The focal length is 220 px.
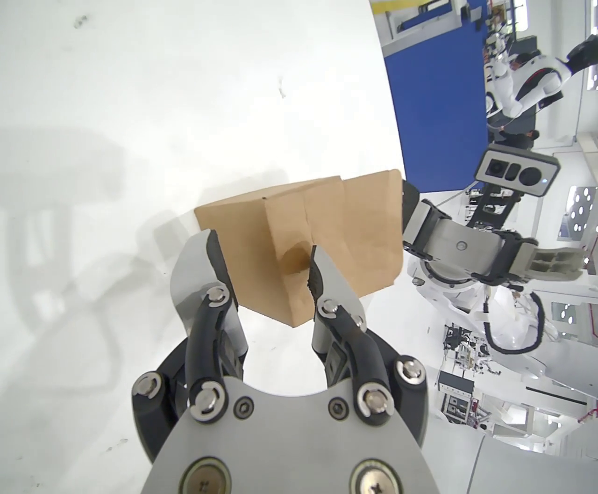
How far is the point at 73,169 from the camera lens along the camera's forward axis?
116 mm

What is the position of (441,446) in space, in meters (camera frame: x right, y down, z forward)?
(0.252, 0.325, 0.347)

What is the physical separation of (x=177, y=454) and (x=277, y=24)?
315 mm

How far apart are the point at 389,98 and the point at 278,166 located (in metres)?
0.330

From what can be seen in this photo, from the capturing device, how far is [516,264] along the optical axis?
0.533 ft

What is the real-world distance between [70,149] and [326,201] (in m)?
0.145

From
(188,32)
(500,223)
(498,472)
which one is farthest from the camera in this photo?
(498,472)

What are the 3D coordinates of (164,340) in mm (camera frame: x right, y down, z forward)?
(-93, 64, 160)

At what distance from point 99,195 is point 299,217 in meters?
0.119

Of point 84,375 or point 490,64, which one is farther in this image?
point 490,64

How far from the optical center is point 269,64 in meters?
0.206

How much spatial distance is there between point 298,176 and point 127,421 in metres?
0.258

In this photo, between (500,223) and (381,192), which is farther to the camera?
(500,223)

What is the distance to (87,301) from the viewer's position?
126mm

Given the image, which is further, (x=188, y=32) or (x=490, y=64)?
(x=490, y=64)

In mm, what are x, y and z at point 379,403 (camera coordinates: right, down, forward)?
(23, 39, 57)

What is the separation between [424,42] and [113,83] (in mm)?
1027

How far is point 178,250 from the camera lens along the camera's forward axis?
163mm

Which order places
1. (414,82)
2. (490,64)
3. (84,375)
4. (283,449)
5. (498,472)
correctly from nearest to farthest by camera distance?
(283,449), (84,375), (498,472), (414,82), (490,64)

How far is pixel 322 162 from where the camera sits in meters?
0.279

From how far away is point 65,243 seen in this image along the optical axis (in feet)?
0.384

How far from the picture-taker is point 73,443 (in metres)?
0.121

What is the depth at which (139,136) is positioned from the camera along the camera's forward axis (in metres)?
0.138
